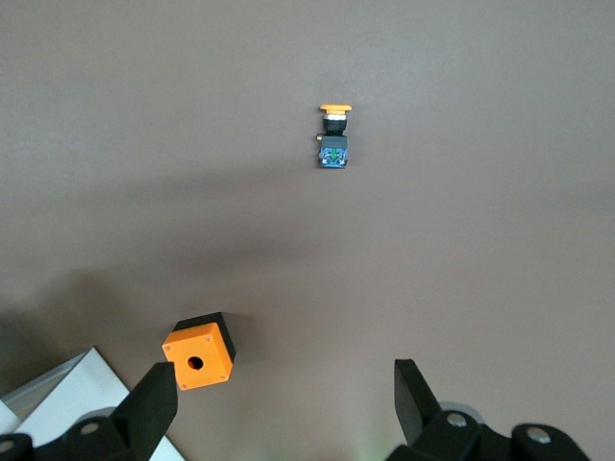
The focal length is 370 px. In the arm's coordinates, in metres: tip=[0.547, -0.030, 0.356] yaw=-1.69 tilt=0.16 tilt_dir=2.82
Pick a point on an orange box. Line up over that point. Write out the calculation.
Orange box: at (199, 348)
Where the gripper would land: (307, 205)
Gap right in the picture ≈ -0.147 m
Gap up in the picture ≈ -0.183 m
Picture right, in the arm's axes = (cos(yaw), sin(yaw)) = (cos(-1.69), sin(-1.69)) = (-0.119, -0.993)
Picture up, in the arm's axes = (-sin(yaw), cos(yaw)) = (0.993, -0.119)
Move = gap right × picture right + gap up × picture up = -0.147 × (-0.119, -0.993) + (-0.183) × (0.993, -0.119) = (-0.164, 0.168) m
Goal = tip + move = (0.547, -0.030) + (-0.164, 0.168) = (0.383, 0.138) m
Distance to move = √((-0.164)² + 0.168²) = 0.235 m
Already lined up (within 0.02 m)? 0.235 ≥ 0.02, so no
